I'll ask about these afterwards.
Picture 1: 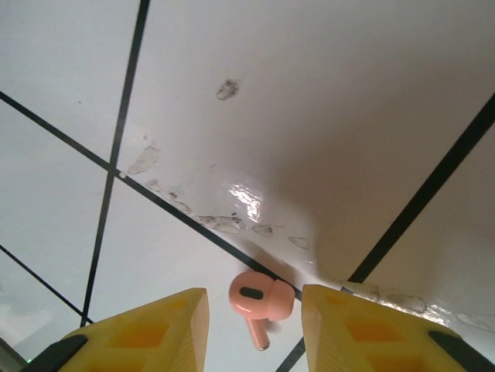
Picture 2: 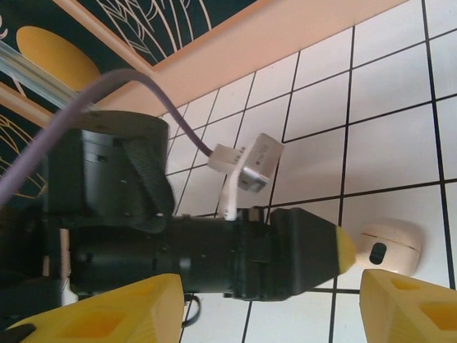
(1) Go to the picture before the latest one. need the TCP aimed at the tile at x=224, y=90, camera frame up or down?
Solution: Up
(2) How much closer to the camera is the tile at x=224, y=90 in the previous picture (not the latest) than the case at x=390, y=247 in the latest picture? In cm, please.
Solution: 17.6cm
